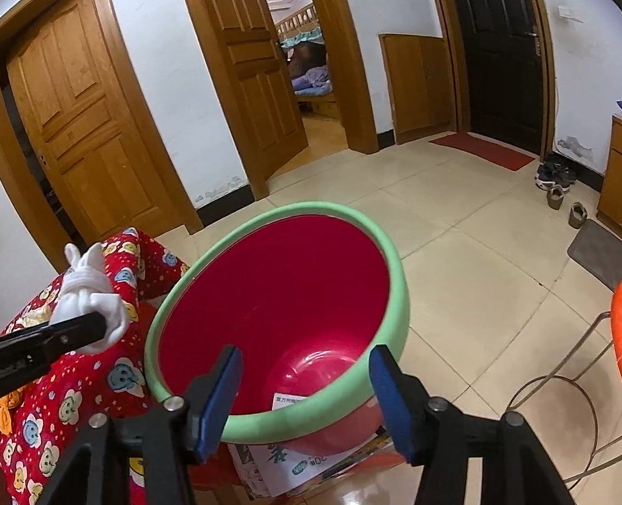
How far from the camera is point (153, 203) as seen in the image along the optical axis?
1.54 meters

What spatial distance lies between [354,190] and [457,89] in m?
1.52

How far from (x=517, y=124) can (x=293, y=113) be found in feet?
6.07

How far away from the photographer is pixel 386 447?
30.8cm

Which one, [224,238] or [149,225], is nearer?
[224,238]

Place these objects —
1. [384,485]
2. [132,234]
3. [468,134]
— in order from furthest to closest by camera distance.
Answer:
[468,134] > [384,485] > [132,234]

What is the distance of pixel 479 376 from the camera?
570mm

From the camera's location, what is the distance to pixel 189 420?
6.3 cm

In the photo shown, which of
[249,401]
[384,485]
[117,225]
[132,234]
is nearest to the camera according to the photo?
[249,401]

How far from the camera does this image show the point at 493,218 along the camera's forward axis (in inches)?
41.71

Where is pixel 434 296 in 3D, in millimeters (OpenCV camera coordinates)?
(399, 133, 819)

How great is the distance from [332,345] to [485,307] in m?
0.61

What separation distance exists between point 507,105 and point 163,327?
2515mm

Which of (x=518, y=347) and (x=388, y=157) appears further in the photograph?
(x=388, y=157)

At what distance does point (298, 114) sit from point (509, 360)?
2.26 meters

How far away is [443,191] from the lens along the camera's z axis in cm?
131.6

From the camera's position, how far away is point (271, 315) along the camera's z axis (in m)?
0.38

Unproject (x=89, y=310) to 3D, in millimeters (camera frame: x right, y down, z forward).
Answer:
(-138, 32, 129)

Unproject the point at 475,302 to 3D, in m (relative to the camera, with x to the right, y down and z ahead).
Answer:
(0.525, 0.145, 0.759)

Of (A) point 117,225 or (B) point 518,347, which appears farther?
(A) point 117,225

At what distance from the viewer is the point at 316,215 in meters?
0.29

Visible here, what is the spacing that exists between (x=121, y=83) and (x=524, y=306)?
6.372 ft

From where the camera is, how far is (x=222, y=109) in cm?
129.7
